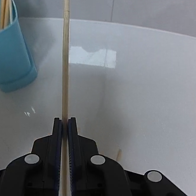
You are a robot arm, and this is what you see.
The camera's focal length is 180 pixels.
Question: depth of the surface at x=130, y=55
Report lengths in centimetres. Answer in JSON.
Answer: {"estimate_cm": 33.6}

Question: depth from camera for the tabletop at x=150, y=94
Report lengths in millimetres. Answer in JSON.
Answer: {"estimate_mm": 306}

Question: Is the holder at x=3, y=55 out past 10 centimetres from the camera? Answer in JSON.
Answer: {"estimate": true}

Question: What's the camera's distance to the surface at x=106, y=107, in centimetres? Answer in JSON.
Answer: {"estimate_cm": 28.9}

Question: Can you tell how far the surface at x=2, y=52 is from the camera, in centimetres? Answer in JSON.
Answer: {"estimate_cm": 20.4}

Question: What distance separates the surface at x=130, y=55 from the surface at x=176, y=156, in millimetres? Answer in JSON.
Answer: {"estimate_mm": 199}

